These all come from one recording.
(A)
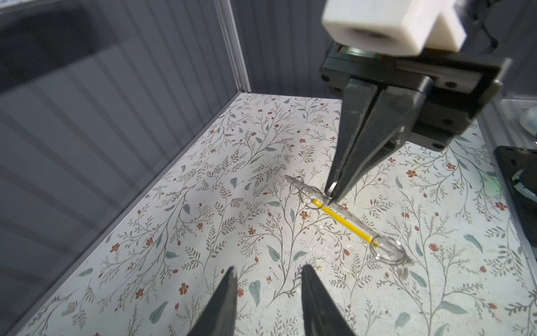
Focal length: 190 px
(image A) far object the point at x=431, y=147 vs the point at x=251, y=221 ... the point at x=251, y=221
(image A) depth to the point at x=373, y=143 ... 12.3 centimetres
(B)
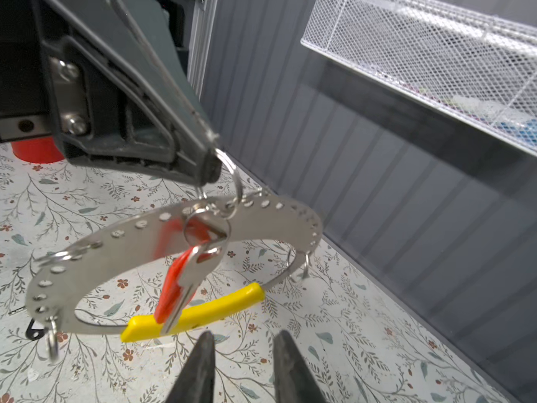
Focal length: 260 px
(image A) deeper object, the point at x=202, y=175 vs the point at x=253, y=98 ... the point at x=253, y=98
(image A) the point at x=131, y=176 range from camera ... 48.5 centimetres
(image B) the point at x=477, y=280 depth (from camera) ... 52.3 centimetres
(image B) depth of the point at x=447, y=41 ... 40.0 centimetres
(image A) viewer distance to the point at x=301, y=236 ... 34.4 centimetres
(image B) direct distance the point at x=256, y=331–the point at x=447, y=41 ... 50.3 centimetres
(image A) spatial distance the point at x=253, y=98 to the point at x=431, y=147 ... 62.8 centimetres
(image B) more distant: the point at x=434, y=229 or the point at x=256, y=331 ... the point at x=434, y=229
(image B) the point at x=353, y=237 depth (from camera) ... 66.0 centimetres
